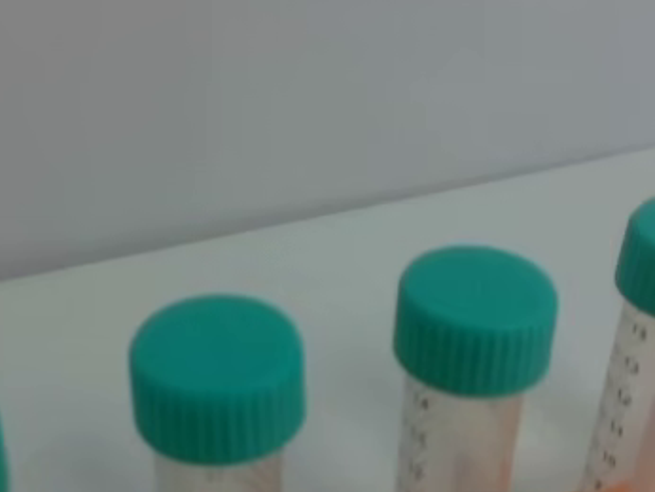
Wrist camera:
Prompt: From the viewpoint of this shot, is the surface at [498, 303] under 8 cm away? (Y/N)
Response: N

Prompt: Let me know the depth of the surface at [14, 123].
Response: 33 cm

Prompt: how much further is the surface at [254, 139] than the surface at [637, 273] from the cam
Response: 20 cm

